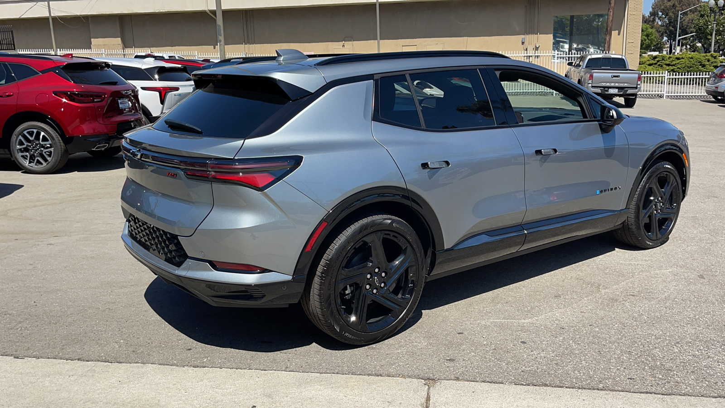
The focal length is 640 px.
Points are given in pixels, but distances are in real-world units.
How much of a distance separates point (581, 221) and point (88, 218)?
5274mm

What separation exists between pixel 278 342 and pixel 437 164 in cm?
152

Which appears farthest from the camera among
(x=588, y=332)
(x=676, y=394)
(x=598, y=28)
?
(x=598, y=28)

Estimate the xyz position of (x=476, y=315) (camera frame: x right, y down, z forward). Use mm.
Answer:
(796, 777, 4445)

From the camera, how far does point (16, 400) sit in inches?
132

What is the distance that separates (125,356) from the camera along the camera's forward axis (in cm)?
387

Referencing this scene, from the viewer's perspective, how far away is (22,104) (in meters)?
9.59

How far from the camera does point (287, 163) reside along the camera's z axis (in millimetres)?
3475

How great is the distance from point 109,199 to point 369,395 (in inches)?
232

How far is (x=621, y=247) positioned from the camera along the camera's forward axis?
236 inches

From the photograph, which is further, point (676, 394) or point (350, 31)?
point (350, 31)

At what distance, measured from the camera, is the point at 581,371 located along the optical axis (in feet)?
11.8

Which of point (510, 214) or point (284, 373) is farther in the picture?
point (510, 214)

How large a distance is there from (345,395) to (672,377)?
5.93 ft

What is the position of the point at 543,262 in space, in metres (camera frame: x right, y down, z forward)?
(1.59, 0.51, 5.62)

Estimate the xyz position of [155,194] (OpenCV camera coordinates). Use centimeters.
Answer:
(-126, -6, 389)

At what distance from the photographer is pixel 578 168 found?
16.2 ft

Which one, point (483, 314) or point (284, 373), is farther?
point (483, 314)

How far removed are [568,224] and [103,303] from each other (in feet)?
11.7

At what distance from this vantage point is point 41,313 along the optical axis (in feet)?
14.9

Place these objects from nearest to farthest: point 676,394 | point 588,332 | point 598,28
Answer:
point 676,394, point 588,332, point 598,28

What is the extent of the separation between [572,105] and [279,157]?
2.83 m

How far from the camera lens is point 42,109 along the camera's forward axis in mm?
9562
